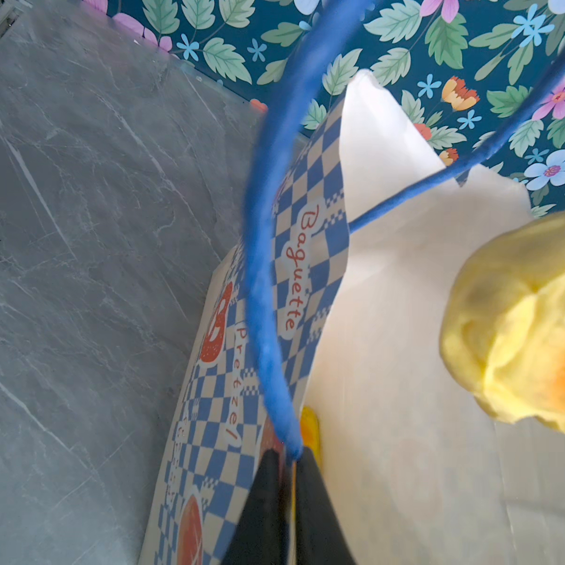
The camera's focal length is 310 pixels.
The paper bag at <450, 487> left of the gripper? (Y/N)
N
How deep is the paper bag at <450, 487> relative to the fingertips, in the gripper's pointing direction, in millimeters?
~59 millimeters
